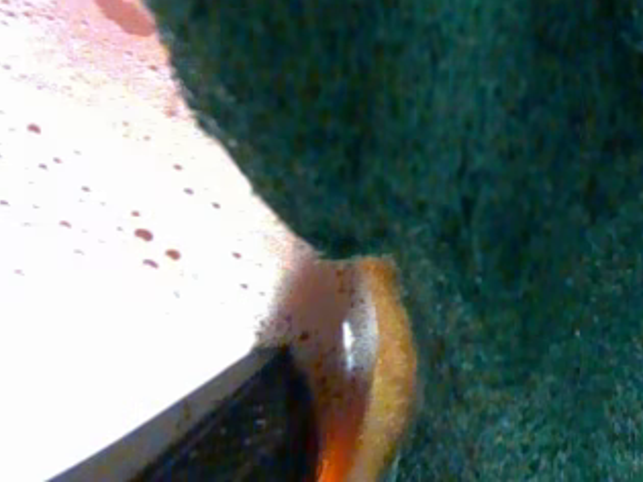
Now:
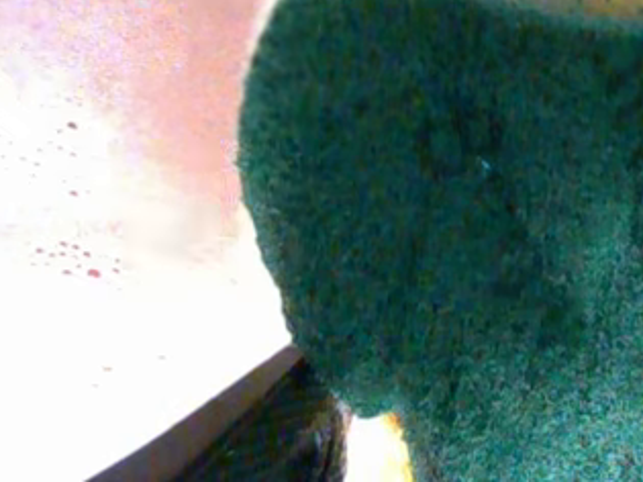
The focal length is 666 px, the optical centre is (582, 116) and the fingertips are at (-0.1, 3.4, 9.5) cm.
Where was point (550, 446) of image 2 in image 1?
[616, 314]
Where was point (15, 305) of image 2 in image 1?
out of view
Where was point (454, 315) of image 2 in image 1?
[467, 77]
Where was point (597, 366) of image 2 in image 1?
out of view
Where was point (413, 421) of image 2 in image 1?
[407, 269]
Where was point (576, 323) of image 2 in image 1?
out of view
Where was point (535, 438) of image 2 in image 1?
[595, 300]
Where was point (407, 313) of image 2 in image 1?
[383, 62]
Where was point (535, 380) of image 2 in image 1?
[599, 209]
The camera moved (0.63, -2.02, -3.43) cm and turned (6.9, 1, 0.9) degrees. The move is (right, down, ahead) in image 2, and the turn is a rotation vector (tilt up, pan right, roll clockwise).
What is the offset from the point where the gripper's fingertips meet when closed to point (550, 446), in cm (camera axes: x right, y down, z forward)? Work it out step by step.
In image 1: (616, 314)
Lens distortion: small
With the camera's turn undone = (616, 314) rotated by (-6.9, -1, -0.9) degrees = (609, 404)
Parallax in x = 609 − 550 = 59 px
Pixels from centre = 609 − 582 = 27 px
Depth = (focal length × move right − pixels from centre × move ahead) ÷ parallax = (666 × 0.63 − 27 × (-3.43)) ÷ 59 = (419.58 − (-92.61)) ÷ 59 = 512.19 ÷ 59 = 8.7 cm
Right of the camera = (x − centre x) × depth ÷ focal length = (550 − 582) × 8.7 ÷ 666 = -0.4 cm
Down from the camera = (y − centre y) × depth ÷ focal length = (446 − 116) × 8.7 ÷ 666 = 4.3 cm
From the fingertips = (right, down, depth) − fingertips = (-0.4, 4.3, 8.7) − (-0.1, 3.4, 9.5) = (-0.3, 0.9, -0.8) cm
Between the fingers? yes
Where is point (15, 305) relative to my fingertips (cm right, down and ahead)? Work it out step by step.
In image 1: out of view, so can't triangulate
Estimated depth ≈ 10.6 cm
Right of the camera ≈ -9.2 cm
Down from the camera ≈ 3.1 cm
From the fingertips = (right, down, depth) − fingertips = (-9.2, 3.1, 10.6) − (-0.1, 3.4, 9.5) = (-9.1, -0.3, 1.1) cm
Between the fingers? no
